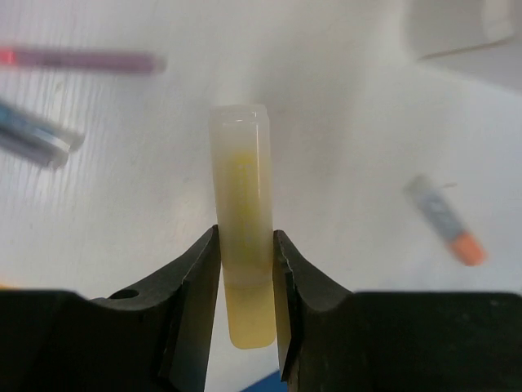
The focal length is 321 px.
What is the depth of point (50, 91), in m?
0.201
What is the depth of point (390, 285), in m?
0.320
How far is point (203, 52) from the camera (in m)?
0.217
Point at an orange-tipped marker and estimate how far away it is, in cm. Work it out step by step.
Location: (445, 221)
Opposite edges: (435, 230), (455, 214)
Span in the image = sqrt((455 - 435)^2 + (230 - 214)^2) = 26 px
Physical span ≈ 2.6 cm
Distance from the camera = focal length * physical span / span in the image = 321 * 2.6 / 26 = 32.1 cm
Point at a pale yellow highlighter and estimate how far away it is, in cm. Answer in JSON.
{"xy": [241, 212], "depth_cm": 12.6}
